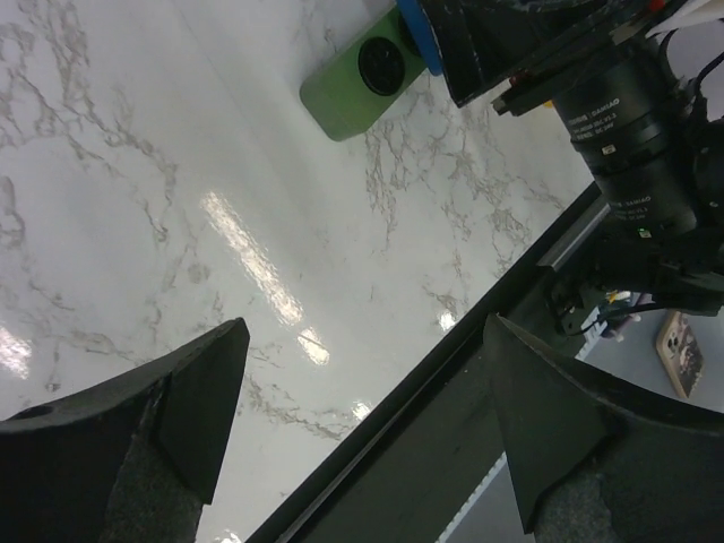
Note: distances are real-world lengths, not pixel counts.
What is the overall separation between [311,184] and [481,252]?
17.7 centimetres

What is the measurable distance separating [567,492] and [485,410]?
350mm

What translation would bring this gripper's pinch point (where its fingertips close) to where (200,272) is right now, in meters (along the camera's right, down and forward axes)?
(-0.100, -0.019, 0.119)

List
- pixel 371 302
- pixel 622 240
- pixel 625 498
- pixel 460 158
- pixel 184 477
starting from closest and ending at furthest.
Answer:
pixel 625 498, pixel 184 477, pixel 371 302, pixel 460 158, pixel 622 240

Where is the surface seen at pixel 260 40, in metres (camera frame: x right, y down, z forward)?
(-0.067, -0.146, 0.275)

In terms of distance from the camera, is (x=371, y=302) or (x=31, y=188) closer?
(x=31, y=188)

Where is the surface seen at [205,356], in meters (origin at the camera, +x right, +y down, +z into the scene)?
(-0.041, 0.021, 0.111)

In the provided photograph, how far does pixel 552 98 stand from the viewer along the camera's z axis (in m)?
0.25

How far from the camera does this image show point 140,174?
24.6 cm

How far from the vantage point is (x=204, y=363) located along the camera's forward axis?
0.360ft

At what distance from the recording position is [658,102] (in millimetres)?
224

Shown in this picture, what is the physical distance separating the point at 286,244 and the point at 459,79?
148mm

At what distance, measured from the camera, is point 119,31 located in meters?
0.23

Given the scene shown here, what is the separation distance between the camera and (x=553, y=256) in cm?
46.4

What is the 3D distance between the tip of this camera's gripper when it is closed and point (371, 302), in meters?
0.19

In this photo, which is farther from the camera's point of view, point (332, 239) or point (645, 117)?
point (332, 239)

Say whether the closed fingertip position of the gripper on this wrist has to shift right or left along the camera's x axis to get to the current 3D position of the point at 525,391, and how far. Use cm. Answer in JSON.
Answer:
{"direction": "right", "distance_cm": 4.1}

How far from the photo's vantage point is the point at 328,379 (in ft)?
1.07

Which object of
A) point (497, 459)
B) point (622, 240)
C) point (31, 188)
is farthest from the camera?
point (622, 240)

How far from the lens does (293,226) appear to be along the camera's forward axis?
299 millimetres

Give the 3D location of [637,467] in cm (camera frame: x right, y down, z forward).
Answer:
(4.0, 2.9, 6.4)

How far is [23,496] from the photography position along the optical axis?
0.06 metres

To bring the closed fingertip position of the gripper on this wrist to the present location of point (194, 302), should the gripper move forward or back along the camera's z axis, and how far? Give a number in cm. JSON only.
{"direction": "forward", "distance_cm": 11.9}

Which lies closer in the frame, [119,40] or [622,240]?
[119,40]

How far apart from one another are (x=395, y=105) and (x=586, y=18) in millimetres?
169

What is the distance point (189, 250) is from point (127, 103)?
3.39 inches

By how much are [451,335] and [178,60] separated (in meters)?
0.29
